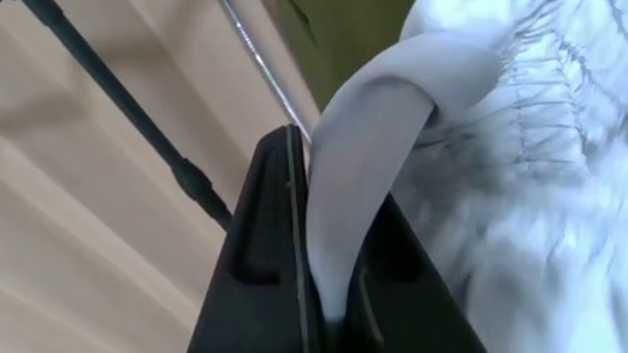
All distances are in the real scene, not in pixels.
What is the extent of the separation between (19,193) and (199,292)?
44.7cm

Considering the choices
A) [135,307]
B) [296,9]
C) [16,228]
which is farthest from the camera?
[135,307]

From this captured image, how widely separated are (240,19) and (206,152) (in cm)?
24.3

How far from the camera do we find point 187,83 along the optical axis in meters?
0.687

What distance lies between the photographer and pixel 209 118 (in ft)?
2.419

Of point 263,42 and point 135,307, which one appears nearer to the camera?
point 263,42

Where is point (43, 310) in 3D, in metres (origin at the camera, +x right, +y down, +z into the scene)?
(-0.537, 0.267, 0.886)

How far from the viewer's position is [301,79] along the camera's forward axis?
0.696 metres

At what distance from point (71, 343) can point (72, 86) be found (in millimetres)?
635

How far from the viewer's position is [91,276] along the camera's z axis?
874mm

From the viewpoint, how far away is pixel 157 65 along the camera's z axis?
0.652 m

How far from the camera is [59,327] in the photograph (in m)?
0.937

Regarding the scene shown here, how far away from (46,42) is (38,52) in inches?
0.72

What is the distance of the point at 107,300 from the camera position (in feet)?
3.059

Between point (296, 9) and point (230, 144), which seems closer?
point (296, 9)

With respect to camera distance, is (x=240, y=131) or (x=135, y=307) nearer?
(x=240, y=131)

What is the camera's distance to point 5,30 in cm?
54.9

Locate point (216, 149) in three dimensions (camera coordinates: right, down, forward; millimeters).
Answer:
(-167, -45, 779)

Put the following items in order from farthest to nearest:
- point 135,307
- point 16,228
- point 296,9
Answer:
point 135,307
point 16,228
point 296,9

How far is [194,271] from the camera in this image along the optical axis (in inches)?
38.18

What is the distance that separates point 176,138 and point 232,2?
0.789 ft

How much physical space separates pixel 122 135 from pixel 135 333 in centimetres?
54.3

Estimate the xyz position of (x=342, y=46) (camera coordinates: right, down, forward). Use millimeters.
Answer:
(32, -156, 561)
